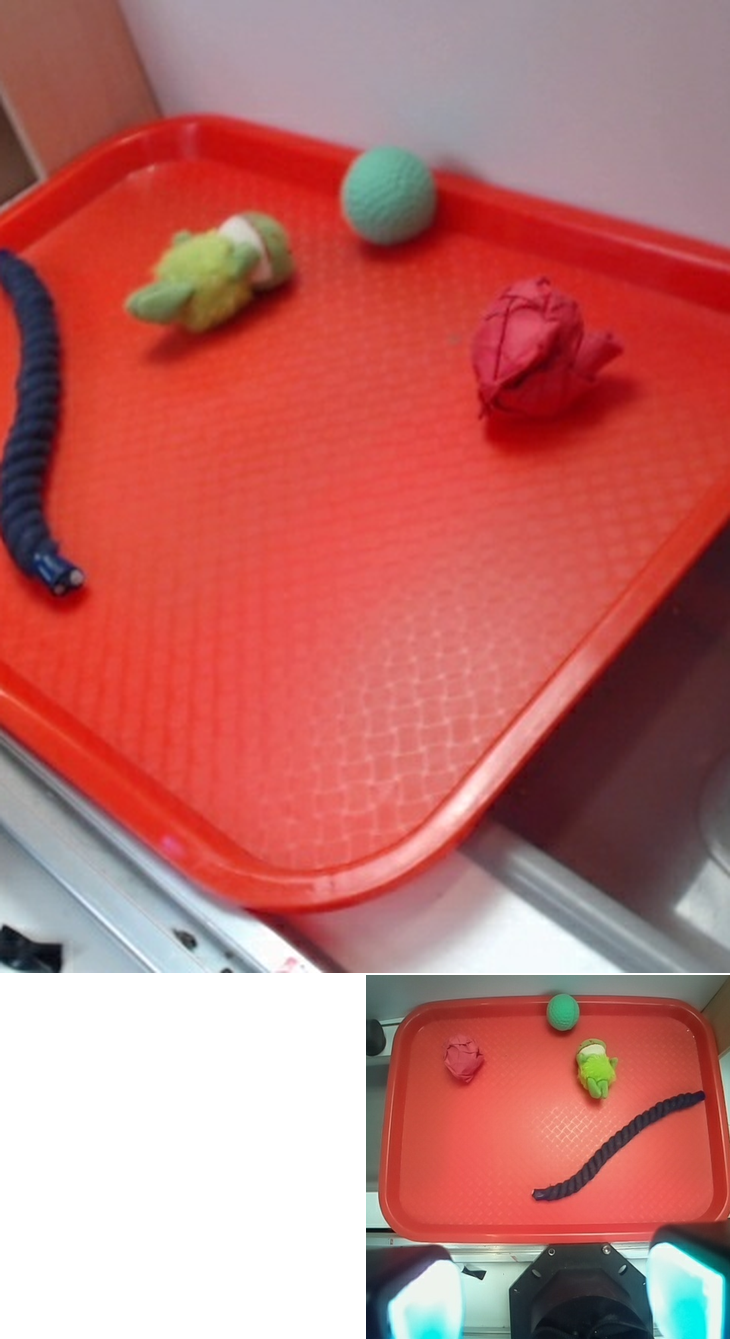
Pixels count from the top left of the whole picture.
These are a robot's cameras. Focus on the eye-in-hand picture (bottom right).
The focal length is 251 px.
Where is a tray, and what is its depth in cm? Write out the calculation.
Location: (479, 1225)
Edges: (384, 1120), (726, 1120)
Span in pixels = 726 - 384 = 342 px
Actual span ≈ 40.8 cm
Depth = focal length × actual span / span in pixels = 251 × 40.8 / 342 = 29.9 cm
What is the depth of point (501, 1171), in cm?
29.2
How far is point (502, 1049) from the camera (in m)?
0.31
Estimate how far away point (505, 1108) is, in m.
0.30
